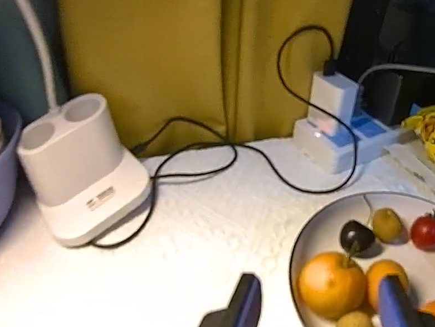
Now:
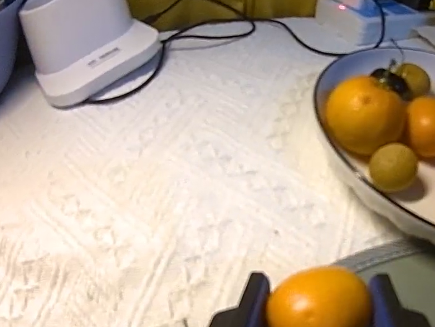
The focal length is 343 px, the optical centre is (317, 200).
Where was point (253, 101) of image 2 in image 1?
[238, 254]
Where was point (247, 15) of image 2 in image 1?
[229, 138]
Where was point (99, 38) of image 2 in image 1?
[94, 174]
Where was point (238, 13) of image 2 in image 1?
[221, 136]
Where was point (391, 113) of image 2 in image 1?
[352, 290]
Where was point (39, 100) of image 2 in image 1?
[44, 231]
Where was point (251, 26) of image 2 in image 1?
[233, 154]
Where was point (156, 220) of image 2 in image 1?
out of view
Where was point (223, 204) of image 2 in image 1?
out of view
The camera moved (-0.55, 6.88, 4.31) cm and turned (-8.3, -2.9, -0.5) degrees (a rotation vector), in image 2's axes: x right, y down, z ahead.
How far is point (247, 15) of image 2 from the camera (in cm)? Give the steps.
Match in image 1: (229, 138)
Lens distortion: too large to triangulate
Estimated depth ≈ 31.1 cm
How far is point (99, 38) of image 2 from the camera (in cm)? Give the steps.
Match in image 1: (94, 174)
Lens distortion: too large to triangulate
Estimated depth ≈ 21.1 cm
